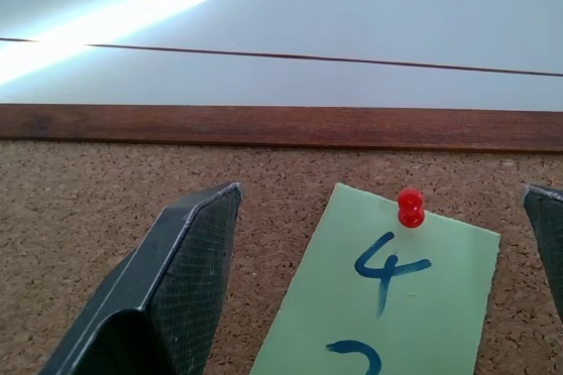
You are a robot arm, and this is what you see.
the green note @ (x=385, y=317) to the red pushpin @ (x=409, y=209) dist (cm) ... 3
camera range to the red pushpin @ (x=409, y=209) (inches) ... 5
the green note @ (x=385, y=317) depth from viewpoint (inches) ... 4
